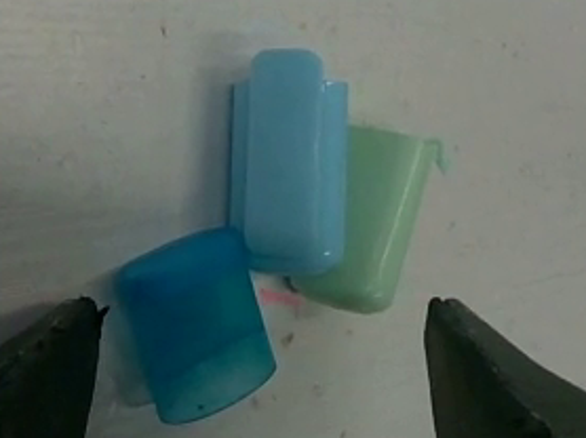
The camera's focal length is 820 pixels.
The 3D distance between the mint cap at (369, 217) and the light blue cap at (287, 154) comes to 1.1 inches.
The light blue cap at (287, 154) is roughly 0.9 inches across.
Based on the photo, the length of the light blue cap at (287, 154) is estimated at 1.8 inches.
